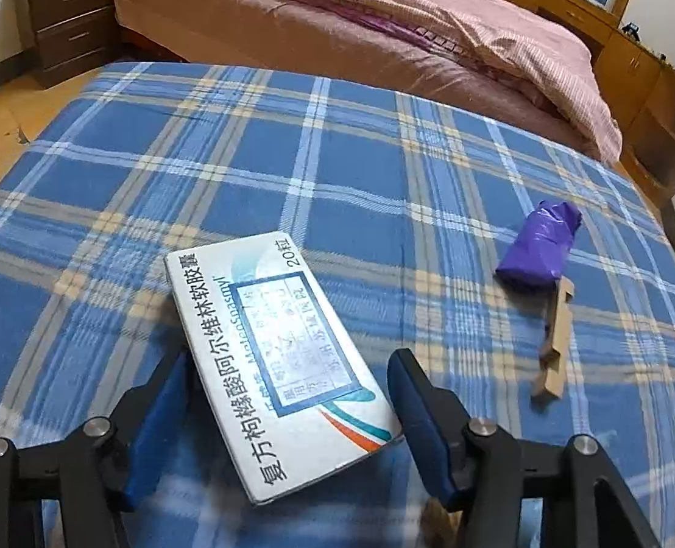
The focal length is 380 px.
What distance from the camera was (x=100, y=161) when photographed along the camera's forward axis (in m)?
0.173

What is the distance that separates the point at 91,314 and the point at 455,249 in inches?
6.79

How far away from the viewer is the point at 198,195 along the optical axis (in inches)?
6.81

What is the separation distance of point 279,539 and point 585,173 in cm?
37.4

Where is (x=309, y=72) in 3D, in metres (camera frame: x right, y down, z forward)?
(-0.062, -0.519, 0.867)

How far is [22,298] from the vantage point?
0.117 metres

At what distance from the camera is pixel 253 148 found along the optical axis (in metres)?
0.203

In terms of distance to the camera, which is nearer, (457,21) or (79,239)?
(79,239)

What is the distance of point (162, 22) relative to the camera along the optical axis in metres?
1.024

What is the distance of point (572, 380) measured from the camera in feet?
0.509

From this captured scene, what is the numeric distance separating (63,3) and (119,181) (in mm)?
1574

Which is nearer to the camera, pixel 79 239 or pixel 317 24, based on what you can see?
pixel 79 239

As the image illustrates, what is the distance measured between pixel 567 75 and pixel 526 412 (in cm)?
77.5

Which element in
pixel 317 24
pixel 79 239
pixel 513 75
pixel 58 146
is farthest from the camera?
pixel 317 24

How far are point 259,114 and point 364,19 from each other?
73.9 centimetres

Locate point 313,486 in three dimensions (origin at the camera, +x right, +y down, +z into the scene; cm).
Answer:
(-0.6, 7.0, 10.9)

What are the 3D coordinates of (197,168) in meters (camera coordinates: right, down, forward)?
(-0.074, -0.056, 0.185)

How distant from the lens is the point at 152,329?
12.8 cm

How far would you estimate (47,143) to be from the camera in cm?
17.3

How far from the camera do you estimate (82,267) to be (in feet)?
0.440

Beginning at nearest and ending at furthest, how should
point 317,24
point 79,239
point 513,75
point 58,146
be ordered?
1. point 79,239
2. point 58,146
3. point 513,75
4. point 317,24

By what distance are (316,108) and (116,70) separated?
0.175 meters

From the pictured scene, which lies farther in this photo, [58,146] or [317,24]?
[317,24]
